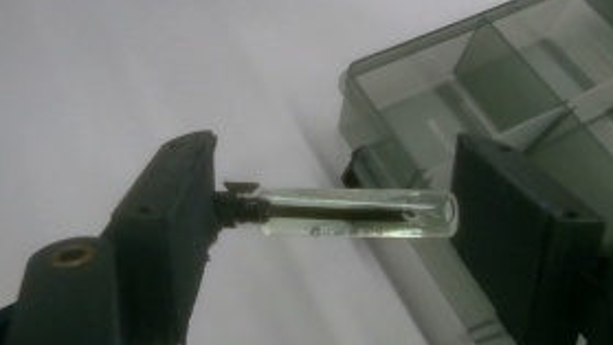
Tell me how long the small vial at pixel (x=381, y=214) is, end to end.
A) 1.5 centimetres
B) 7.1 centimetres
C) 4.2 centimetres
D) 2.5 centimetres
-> C
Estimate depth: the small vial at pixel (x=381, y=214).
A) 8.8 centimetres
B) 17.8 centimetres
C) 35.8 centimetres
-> A
